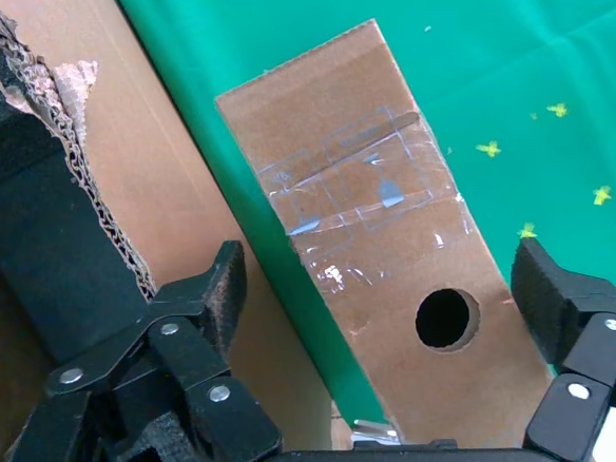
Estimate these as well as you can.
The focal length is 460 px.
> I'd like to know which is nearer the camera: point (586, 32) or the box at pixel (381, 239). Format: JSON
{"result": "box at pixel (381, 239)"}
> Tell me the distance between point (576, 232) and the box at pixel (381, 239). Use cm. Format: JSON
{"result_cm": 31.4}
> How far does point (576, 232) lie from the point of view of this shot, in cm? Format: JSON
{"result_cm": 37.5}
